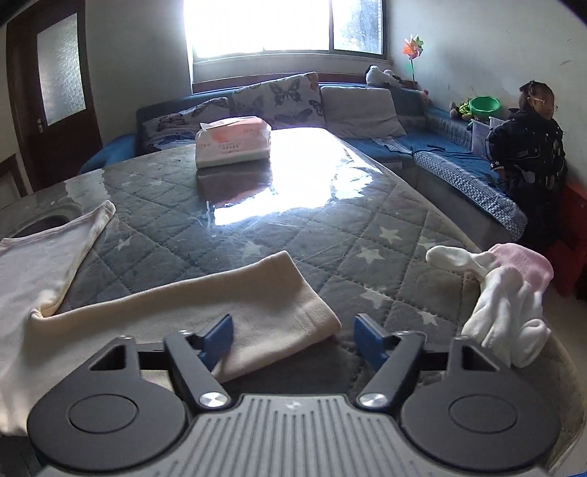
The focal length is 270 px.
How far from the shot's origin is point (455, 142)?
5.588ft

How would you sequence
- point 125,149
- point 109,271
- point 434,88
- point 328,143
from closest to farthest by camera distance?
point 109,271 → point 328,143 → point 125,149 → point 434,88

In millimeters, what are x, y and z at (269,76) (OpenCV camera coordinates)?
(-206, -1420, 2075)

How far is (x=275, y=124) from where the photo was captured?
1.723 meters

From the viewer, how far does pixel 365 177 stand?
35.7 cm

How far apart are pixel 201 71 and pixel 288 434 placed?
2672mm

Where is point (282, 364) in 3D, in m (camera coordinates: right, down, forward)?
(-0.006, 0.072, 0.145)

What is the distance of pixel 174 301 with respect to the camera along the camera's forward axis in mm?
173

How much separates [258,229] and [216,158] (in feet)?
0.678

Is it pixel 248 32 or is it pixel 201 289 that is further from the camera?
pixel 248 32

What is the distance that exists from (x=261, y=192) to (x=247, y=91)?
1.630 metres

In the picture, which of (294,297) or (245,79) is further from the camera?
(245,79)

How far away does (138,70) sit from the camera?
1467 millimetres

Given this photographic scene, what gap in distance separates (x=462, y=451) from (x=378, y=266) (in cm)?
18.4

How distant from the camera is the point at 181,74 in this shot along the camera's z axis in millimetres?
1609

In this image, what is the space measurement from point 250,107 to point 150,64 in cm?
85.9

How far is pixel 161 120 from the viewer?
153.8 centimetres

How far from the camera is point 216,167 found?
16.19 inches

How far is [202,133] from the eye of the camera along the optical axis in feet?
1.313

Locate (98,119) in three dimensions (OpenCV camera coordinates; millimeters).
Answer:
(-1467, -927, 1535)

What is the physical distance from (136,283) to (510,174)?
57.36 inches

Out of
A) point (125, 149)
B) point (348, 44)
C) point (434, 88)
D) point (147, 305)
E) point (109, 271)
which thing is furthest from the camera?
point (348, 44)

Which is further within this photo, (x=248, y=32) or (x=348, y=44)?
(x=348, y=44)
